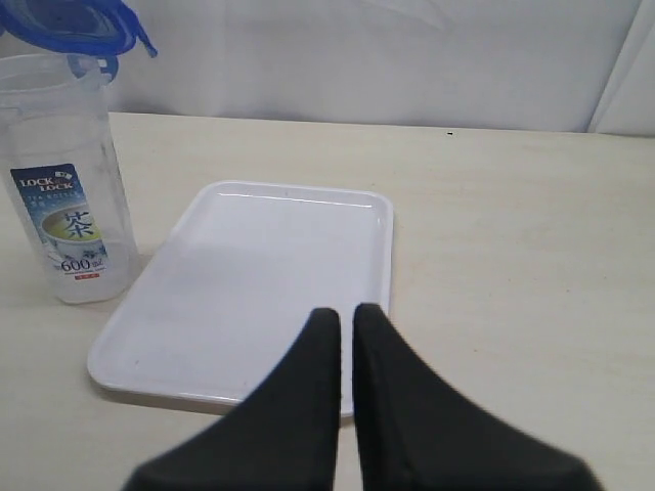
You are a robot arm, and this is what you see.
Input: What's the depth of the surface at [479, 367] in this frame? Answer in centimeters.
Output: It's about 34.9 cm away.
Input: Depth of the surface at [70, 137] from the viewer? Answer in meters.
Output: Around 0.311 m.
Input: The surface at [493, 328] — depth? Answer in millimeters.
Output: Roughly 380 mm.
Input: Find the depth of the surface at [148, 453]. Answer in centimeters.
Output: I'd say 29.2 cm.
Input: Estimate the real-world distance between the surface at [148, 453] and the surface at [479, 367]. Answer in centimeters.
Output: approx 21.7 cm
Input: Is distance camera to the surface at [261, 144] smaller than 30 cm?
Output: No
